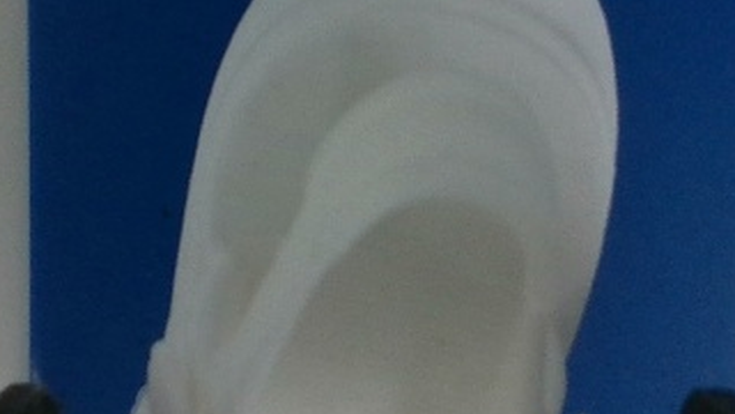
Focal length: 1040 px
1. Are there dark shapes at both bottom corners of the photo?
Yes, there are.
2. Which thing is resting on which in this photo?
The white shoe is resting on a blue surface.
3. Quick sanity check: the mat located at [720, 54] more than 6cm out from the camera? (yes/no)
yes
4. I'd like the distance from the camera to the shoe located at [375, 240]. No need to be exact.
13cm
5. Give me the direct distance from the shoe located at [375, 240] to the mat located at [720, 54]. No need to be exact.
5cm
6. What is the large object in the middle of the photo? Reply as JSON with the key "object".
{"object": "white shoe"}
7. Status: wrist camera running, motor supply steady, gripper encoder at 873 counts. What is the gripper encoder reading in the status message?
The gripper encoder reads 873 counts.
